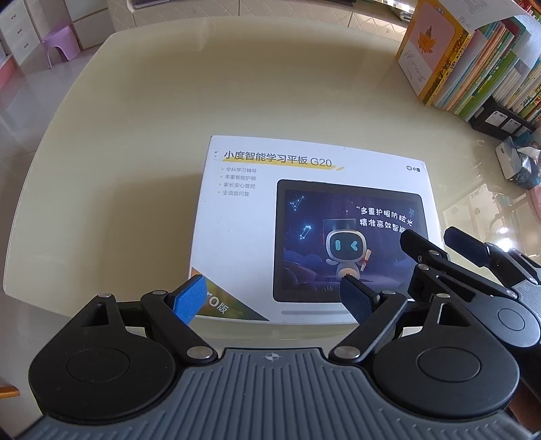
[request] I'm wondering how far the spot at pixel column 305, row 133 is from the spot at pixel column 310, row 233.
A. 32.0 centimeters B. 18.7 centimeters
[reply] B
[request] How far does the camera sit from the spot at pixel column 132, row 72?
A. 75.6 centimeters B. 37.4 centimeters C. 152.6 centimeters
[reply] B
[request] Depth of the spot at pixel column 327, row 31 minus depth of the spot at pixel column 310, row 233?
A. 25.8 centimeters B. 15.7 centimeters
[reply] A
[request] Of the spot at pixel column 263, row 44 and the spot at pixel column 283, row 204, which is a longer way from the camera?
A. the spot at pixel column 263, row 44 B. the spot at pixel column 283, row 204
[reply] A
[request] What's nearer the camera in this picture, the spot at pixel column 305, row 133 or the spot at pixel column 417, row 227?
A. the spot at pixel column 305, row 133 B. the spot at pixel column 417, row 227
[reply] B
